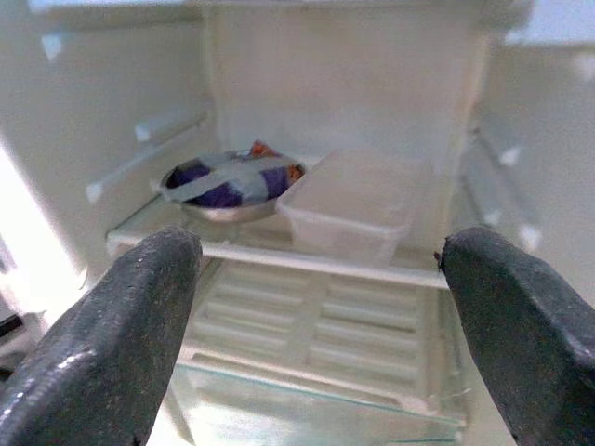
[INFO] pixel [415, 296] distance from lens: 0.508 m
[INFO] depth order pixel [325, 233] vs pixel [120, 213] - farther: pixel [120, 213]
[INFO] pixel [28, 41] to pixel [325, 233] dist: 0.273 m
[INFO] pixel [317, 425] or pixel [73, 366] farther away: pixel [317, 425]
[INFO] pixel [393, 321] observed depth: 0.474 m
